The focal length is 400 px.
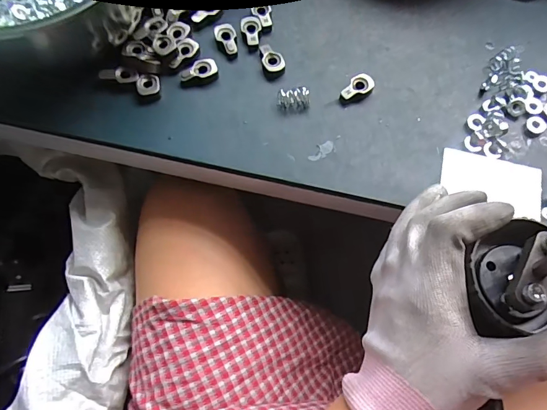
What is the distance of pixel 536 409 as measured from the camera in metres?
0.33

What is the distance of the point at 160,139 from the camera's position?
0.31 meters

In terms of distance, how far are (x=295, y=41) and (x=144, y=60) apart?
4.84 inches

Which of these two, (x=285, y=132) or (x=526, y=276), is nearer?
(x=526, y=276)

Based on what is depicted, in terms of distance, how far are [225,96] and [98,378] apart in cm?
25.5

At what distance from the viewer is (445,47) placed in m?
0.34

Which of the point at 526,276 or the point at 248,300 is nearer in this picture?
the point at 526,276

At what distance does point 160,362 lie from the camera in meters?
0.34

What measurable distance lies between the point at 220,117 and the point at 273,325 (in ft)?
0.62

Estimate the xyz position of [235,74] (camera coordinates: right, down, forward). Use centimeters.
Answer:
(-3.1, -10.7, 33.3)

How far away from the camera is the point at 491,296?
0.22 meters

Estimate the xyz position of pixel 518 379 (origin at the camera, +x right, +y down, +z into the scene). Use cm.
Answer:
(12.3, 8.8, 19.2)

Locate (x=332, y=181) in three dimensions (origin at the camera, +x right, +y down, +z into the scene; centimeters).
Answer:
(4.5, -1.8, 29.9)

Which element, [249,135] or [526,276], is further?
[249,135]

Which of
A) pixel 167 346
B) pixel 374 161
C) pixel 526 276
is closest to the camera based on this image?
pixel 526 276

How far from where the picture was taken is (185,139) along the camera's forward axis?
31.2 cm

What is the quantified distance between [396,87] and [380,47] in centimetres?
4.2

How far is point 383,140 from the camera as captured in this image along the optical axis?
0.31m

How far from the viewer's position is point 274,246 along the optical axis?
0.74 m

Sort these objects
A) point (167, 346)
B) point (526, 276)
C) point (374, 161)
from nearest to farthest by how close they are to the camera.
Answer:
point (526, 276)
point (374, 161)
point (167, 346)

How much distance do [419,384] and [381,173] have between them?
0.498ft

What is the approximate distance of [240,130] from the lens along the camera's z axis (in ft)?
1.04

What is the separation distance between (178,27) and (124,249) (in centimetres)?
20.3
